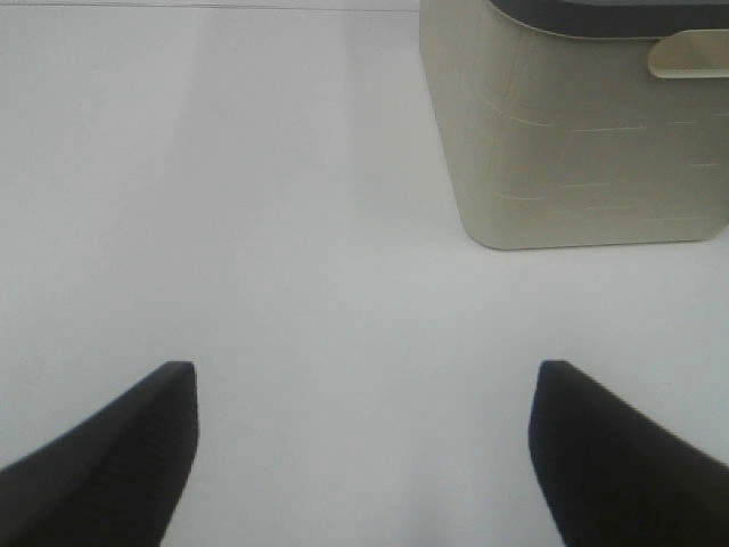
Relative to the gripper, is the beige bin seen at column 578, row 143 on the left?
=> No.
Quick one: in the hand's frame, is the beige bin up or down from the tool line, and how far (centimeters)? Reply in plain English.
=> It's 0.8 cm up.
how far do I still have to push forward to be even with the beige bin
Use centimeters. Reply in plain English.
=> 26.4 cm forward.
